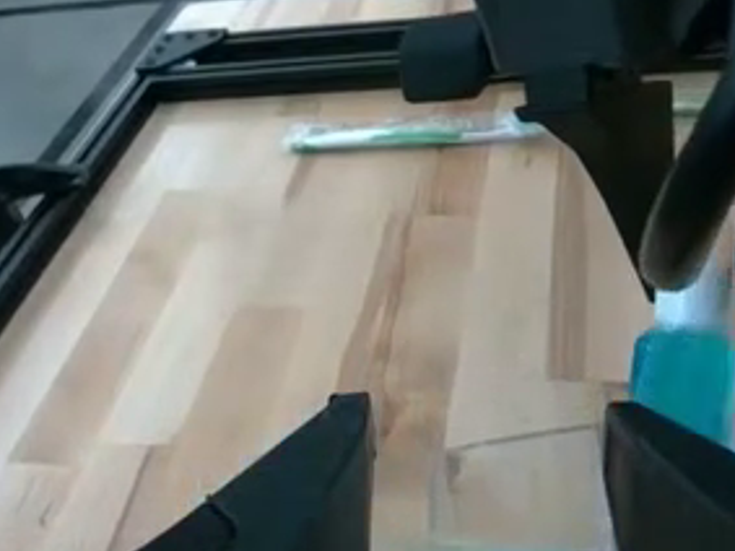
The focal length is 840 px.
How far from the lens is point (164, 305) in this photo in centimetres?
48.9

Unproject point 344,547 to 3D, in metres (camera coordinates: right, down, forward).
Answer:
(-0.002, 0.028, 0.086)

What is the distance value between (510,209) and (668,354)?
0.256 m

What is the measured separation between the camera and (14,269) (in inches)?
20.57

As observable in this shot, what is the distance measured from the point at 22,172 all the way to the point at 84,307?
0.400 feet

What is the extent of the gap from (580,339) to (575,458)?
0.071 m

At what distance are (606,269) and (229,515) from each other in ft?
1.299

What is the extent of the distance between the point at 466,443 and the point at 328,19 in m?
0.459

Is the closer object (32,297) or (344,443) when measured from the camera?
(344,443)

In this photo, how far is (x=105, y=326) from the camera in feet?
1.592

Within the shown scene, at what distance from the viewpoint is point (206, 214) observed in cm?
54.9

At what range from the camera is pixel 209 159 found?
23.51 inches

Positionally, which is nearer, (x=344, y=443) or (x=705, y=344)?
(x=344, y=443)

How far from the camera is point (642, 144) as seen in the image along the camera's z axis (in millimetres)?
262

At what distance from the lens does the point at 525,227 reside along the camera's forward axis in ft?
1.578

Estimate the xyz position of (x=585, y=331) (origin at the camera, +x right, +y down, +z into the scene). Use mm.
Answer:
(109, 28, 414)

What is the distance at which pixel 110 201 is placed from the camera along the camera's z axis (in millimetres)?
583

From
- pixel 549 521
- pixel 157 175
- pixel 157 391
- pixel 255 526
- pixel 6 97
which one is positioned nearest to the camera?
pixel 255 526

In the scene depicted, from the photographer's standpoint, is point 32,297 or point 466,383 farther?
point 32,297

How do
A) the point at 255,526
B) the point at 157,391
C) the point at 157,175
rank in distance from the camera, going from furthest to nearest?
the point at 157,175 → the point at 157,391 → the point at 255,526

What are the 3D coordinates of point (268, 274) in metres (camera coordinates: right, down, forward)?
(-0.056, -0.001, 0.492)

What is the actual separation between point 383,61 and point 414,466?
13.87 inches

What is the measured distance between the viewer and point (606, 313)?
42.0 centimetres
